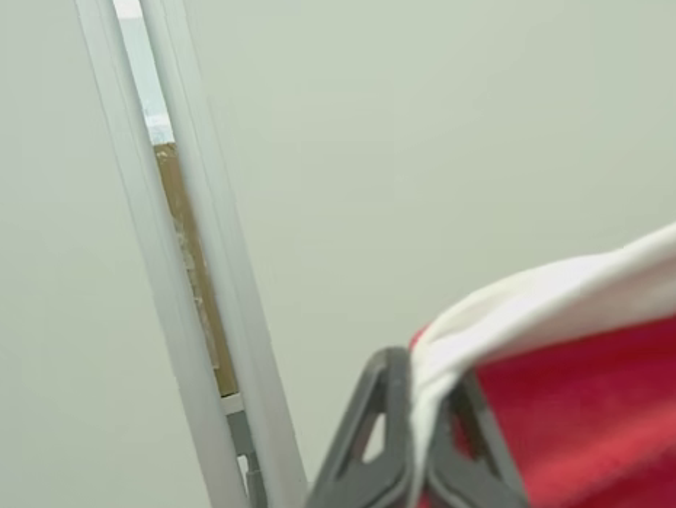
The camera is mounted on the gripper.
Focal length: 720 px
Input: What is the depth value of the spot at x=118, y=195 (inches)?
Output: 26.2
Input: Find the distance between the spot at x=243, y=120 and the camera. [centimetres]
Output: 74.2
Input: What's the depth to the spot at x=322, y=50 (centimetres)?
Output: 79.1
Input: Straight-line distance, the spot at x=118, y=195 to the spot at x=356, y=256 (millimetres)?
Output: 237
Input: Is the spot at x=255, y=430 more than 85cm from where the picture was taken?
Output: No
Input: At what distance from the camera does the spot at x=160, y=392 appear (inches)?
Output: 24.5
